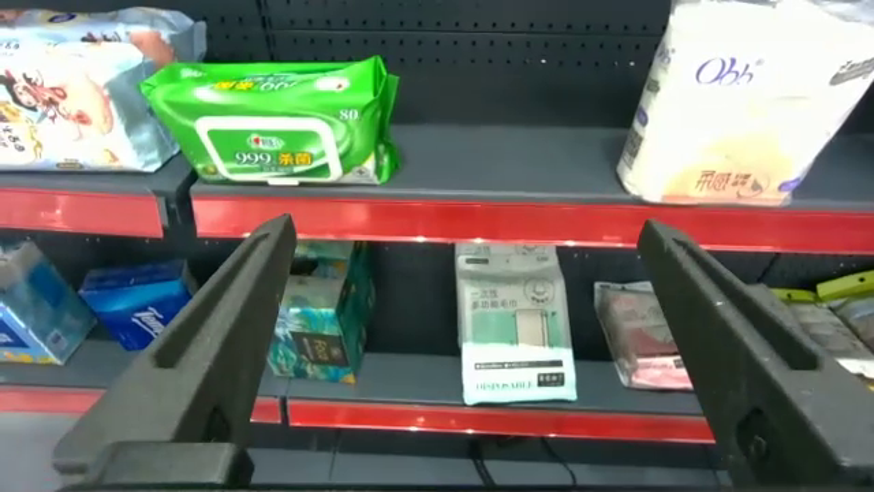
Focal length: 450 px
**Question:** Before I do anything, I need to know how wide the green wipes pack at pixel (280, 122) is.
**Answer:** roughly 4.1 inches

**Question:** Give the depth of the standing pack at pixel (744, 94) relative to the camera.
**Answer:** Looks like 13.7 inches.

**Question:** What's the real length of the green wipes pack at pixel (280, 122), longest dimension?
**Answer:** About 7.3 inches.

